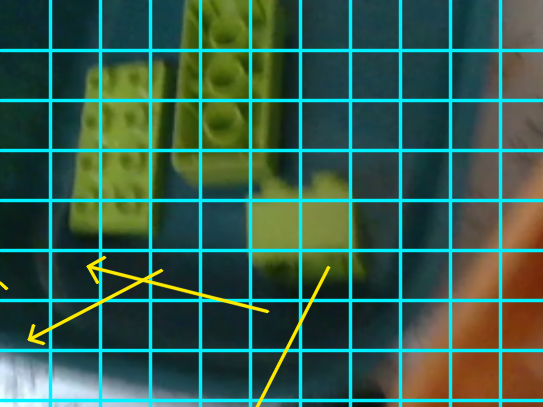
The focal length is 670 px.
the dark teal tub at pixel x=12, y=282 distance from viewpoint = 22.9 centimetres
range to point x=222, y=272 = 22.9 centimetres
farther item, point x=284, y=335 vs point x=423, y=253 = point x=284, y=335
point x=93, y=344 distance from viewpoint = 22.3 centimetres
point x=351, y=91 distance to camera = 23.9 centimetres
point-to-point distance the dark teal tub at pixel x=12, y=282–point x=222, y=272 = 7.4 centimetres
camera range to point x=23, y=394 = 23.6 centimetres
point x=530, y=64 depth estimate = 23.0 centimetres
